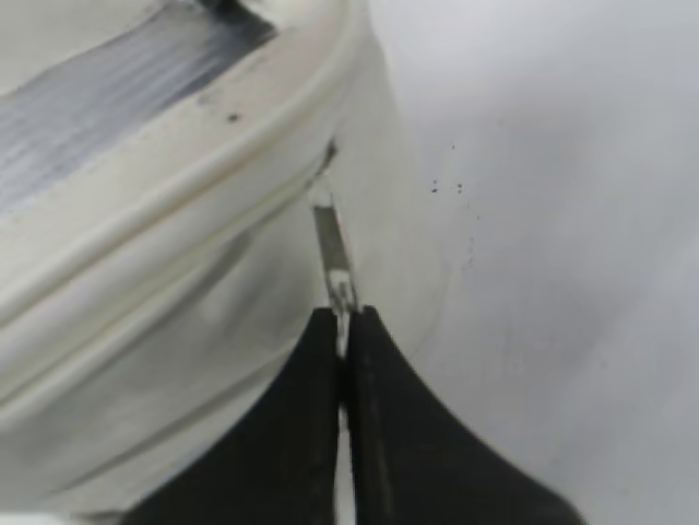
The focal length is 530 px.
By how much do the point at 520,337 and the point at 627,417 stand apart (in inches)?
1.41

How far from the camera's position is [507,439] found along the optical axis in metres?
0.160

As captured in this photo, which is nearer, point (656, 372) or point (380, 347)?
point (380, 347)

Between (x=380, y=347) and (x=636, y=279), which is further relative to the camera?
(x=636, y=279)

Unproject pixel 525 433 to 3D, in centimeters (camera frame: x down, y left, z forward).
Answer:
(5.6, -5.1, 15.9)

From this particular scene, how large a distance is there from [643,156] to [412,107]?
0.273 feet

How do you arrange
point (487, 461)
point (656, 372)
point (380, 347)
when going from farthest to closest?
1. point (656, 372)
2. point (380, 347)
3. point (487, 461)

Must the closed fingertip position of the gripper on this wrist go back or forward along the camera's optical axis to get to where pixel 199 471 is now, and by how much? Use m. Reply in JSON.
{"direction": "back", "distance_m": 0.056}

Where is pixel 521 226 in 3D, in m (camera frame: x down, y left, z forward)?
(-0.005, -0.058, 0.183)

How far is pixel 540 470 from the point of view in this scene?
6.11 inches

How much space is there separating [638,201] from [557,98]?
1.88 inches

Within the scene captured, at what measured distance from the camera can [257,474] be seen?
0.064 metres

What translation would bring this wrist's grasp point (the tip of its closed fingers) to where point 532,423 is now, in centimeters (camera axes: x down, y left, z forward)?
(2.8, -5.5, 3.9)

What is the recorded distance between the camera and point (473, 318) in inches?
6.90

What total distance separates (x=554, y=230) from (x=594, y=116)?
0.150ft

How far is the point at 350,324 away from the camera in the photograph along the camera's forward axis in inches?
4.29

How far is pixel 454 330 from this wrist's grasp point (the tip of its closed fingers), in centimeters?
6.4

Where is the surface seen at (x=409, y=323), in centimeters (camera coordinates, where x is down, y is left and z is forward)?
(2.7, -1.9, 17.9)

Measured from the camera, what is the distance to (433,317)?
7.02 inches

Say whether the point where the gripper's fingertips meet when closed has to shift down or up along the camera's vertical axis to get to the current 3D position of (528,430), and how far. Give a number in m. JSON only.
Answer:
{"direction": "down", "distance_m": 0.030}

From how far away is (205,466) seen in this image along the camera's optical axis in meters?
0.066

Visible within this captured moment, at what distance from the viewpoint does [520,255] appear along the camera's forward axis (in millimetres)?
179

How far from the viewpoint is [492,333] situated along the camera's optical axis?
6.78 inches

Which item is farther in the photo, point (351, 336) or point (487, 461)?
point (351, 336)

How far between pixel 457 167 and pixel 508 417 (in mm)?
87

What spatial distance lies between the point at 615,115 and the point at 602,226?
4.3 cm

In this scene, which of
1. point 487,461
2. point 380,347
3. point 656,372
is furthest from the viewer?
point 656,372
